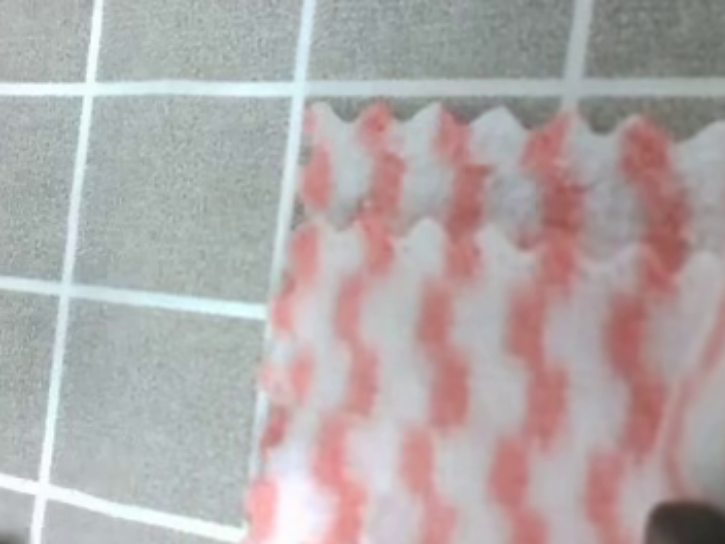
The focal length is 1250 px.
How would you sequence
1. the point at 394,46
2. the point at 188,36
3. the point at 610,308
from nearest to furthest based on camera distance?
the point at 610,308 → the point at 394,46 → the point at 188,36

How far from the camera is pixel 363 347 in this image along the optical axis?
203 millimetres

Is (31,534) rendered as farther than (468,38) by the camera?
Yes

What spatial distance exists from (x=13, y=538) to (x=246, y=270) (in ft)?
0.241

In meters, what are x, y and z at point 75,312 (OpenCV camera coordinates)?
(-0.055, 0.008, 0.235)

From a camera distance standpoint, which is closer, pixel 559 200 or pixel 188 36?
pixel 559 200

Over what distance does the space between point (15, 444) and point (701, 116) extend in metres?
0.140

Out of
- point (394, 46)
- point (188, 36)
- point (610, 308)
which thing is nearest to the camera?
point (610, 308)

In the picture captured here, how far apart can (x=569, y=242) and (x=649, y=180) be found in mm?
14

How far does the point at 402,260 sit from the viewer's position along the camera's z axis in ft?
0.661

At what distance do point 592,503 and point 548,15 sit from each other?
73mm

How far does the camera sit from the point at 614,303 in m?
0.184

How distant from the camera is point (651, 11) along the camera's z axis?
0.187m

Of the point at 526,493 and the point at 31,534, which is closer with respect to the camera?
the point at 526,493

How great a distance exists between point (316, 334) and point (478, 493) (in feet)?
0.126

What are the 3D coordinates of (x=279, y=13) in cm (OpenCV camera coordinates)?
(-1.5, -4.5, 21.9)

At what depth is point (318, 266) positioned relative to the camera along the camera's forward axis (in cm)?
20.9

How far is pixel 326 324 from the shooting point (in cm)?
20.8

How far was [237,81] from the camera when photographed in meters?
0.222

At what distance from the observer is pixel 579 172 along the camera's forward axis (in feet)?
0.622

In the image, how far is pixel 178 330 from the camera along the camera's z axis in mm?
223

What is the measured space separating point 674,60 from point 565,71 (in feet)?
0.052

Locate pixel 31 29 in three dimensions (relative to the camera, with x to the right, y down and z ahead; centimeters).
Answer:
(-6.6, -4.8, 24.7)
